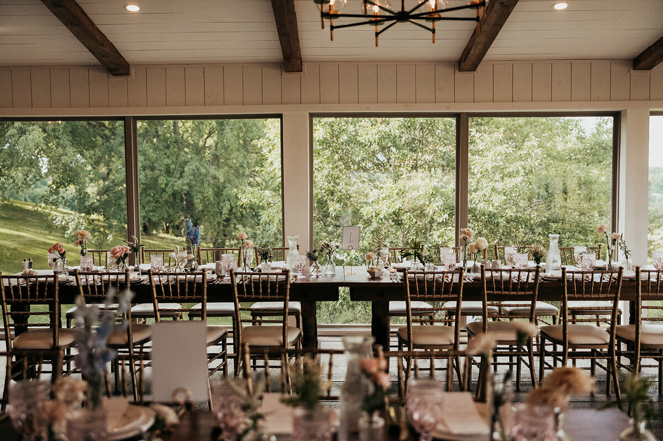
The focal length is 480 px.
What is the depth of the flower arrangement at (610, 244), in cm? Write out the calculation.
Edges: (599, 225), (610, 268)
Physical size ≈ 34.7 cm
Size in the image = sqrt((610 - 599)^2 + (268 - 225)^2) = 44 px
Depth = focal length * physical size / size in the image = 480 * 34.7 / 44 = 378.5 cm
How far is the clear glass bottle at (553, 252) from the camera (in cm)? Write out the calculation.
Edges: (554, 234), (553, 273)
Physical size ≈ 31.2 cm
Size in the image = sqrt((554 - 553)^2 + (273 - 234)^2) = 39 px
Depth = focal length * physical size / size in the image = 480 * 31.2 / 39 = 384.0 cm
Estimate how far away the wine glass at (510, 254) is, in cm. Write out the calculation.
Edges: (510, 246), (510, 265)
Physical size ≈ 15.5 cm
Size in the image = 265 - 246 = 19 px
Depth = focal length * physical size / size in the image = 480 * 15.5 / 19 = 391.6 cm
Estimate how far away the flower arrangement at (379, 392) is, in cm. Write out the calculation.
Edges: (369, 358), (371, 415)
Physical size ≈ 15.0 cm
Size in the image = sqrt((371 - 369)^2 + (415 - 358)^2) = 57 px
Depth = focal length * physical size / size in the image = 480 * 15.0 / 57 = 126.3 cm
